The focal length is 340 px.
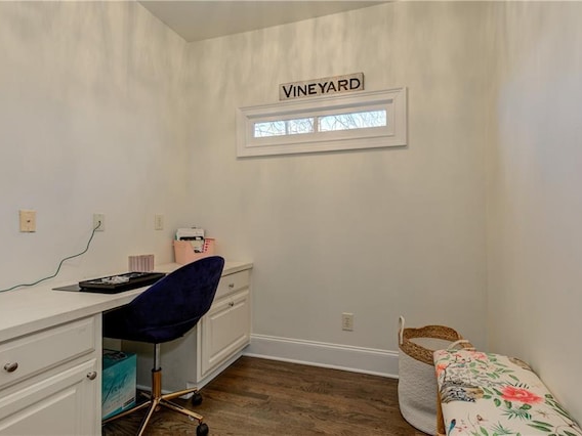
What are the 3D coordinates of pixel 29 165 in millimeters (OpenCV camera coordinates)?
(-1324, -267, 1773)

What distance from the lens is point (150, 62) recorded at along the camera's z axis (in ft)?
8.62

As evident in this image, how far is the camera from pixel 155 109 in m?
2.67

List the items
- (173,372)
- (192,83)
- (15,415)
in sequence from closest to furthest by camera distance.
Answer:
(15,415)
(173,372)
(192,83)

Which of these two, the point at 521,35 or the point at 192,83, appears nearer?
the point at 521,35

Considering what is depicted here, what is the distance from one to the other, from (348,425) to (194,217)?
1.97 m

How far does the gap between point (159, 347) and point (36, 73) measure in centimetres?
161

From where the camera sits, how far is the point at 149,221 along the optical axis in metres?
2.59

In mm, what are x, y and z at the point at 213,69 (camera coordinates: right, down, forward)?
(-661, -1279, 2959)

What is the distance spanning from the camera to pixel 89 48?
2.12 m

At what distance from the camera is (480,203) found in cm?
223

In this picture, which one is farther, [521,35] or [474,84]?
[474,84]

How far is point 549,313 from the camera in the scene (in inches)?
49.5

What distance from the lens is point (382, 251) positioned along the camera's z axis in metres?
2.45

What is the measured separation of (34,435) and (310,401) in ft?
4.50

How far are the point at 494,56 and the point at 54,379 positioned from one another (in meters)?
2.72

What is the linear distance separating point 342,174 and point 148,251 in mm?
1550

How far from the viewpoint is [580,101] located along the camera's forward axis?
1.05m

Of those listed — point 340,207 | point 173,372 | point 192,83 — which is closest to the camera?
point 173,372

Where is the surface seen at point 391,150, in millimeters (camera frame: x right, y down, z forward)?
(724, -481, 2436)

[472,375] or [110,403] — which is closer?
[472,375]

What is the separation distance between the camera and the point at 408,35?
242cm

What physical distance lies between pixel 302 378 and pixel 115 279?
4.56 ft
